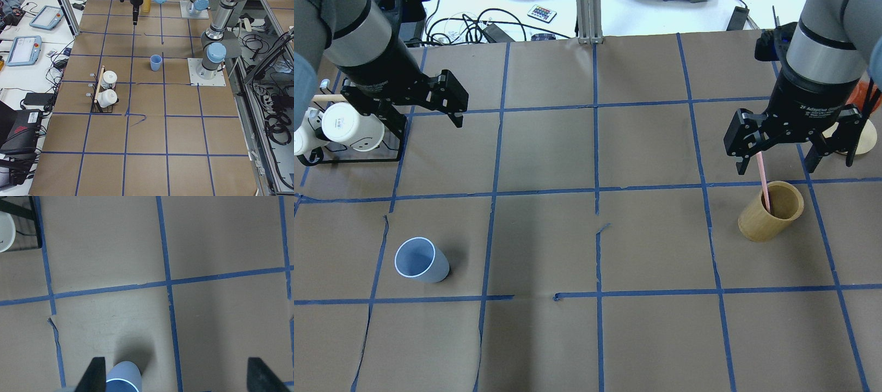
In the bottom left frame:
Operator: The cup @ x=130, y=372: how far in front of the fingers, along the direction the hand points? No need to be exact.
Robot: 10 in
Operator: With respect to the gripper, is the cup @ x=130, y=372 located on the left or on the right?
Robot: Left
